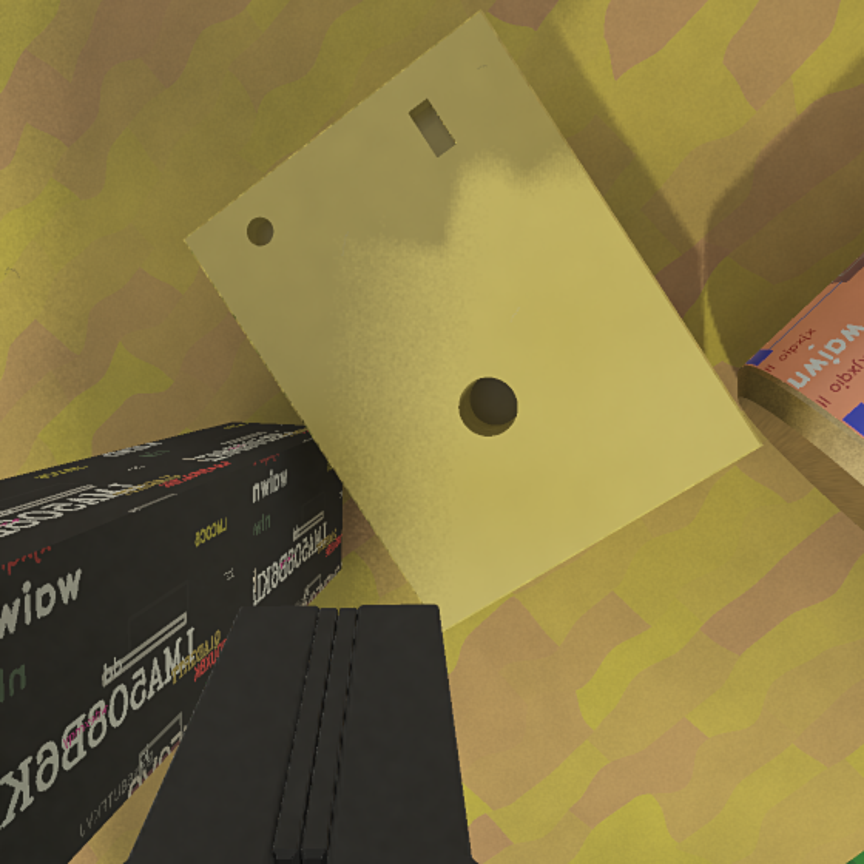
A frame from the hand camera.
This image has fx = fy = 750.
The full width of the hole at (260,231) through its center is 5 mm.
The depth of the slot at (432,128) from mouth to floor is 4 mm.
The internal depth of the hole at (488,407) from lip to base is 20 mm.
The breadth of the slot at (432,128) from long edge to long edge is 4 mm.
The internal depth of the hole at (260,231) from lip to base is 5 mm.
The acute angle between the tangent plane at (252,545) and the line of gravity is 0°.
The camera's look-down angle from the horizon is 79°.
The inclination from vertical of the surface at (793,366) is 24°.
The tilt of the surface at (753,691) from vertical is 90°.
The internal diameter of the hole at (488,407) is 11 mm.
